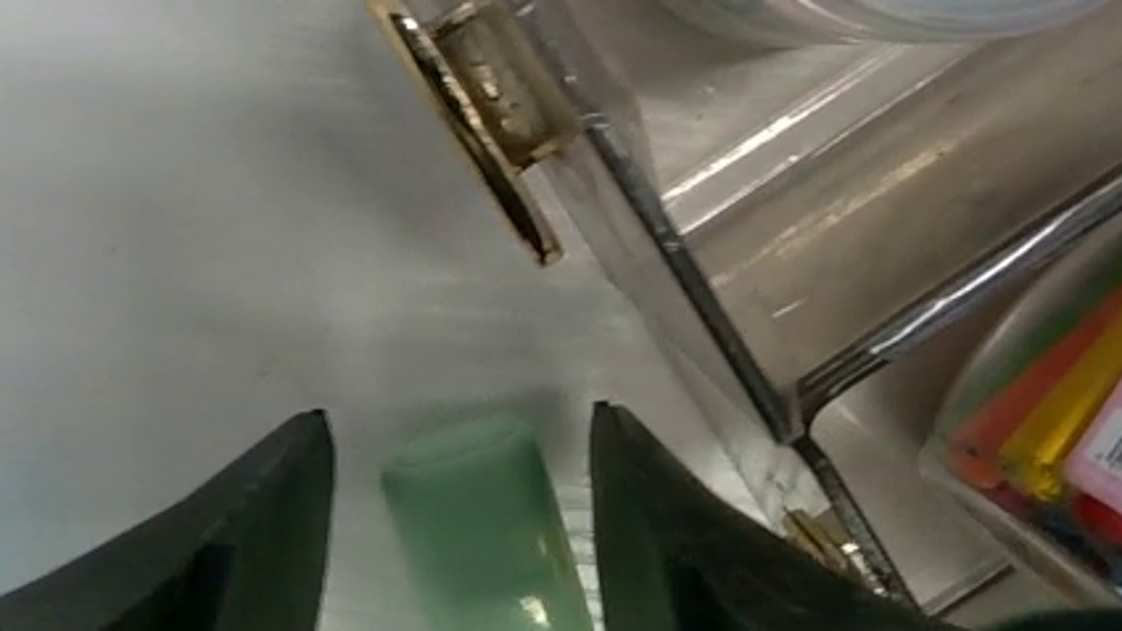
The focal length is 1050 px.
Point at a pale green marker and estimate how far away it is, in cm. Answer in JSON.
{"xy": [471, 489], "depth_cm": 14.4}
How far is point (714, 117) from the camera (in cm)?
15.1
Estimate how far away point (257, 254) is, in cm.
14.7
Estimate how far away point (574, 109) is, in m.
0.09
